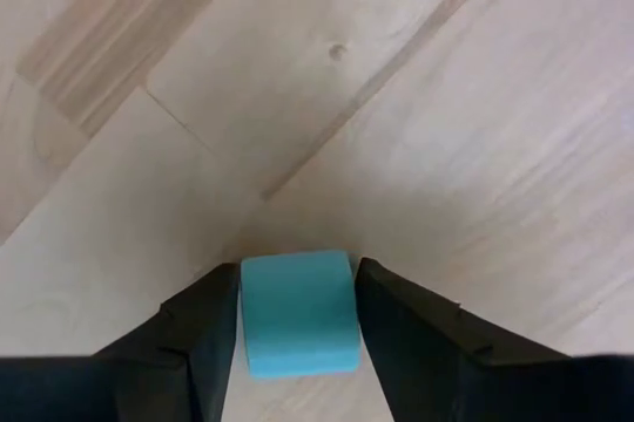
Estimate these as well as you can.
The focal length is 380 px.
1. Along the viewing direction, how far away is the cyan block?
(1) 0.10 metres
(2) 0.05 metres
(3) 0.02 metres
1
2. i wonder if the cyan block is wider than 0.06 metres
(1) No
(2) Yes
1
